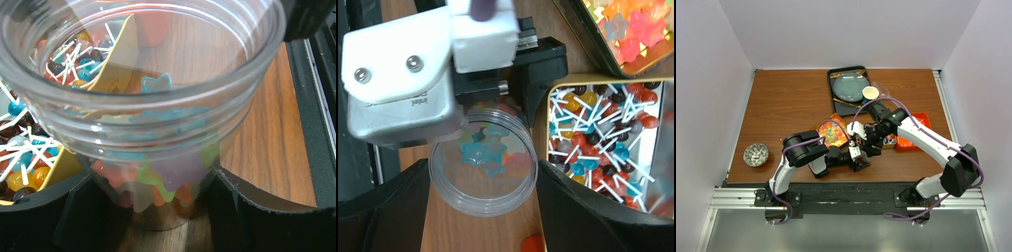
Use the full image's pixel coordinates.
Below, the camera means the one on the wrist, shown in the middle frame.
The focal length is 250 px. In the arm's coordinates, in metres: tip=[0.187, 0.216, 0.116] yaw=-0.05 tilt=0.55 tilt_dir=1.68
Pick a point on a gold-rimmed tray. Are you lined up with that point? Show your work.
Gold-rimmed tray: pixel (592, 48)
Where the gripper would land: (489, 141)
Error right in the picture ≈ 0.081 m
Error up in the picture ≈ 0.067 m
Picture right, in the arm's axes = (cos(yaw), sin(yaw)) = (cos(-0.05), sin(-0.05)) = (0.999, -0.050)
Picture up, in the arm's axes = (-sin(yaw), cos(yaw)) = (0.050, 0.999)
Move = error right * picture right + error up * picture up = 0.081 * (0.999, -0.050) + 0.067 * (0.050, 0.999) = (0.084, 0.063) m
New position = tip + move = (0.187, 0.216) + (0.084, 0.063) = (0.271, 0.279) m
Length of the move = sqrt(0.084^2 + 0.063^2) = 0.105 m
Lined up (within 0.02 m)? 0.105 >= 0.02, so no
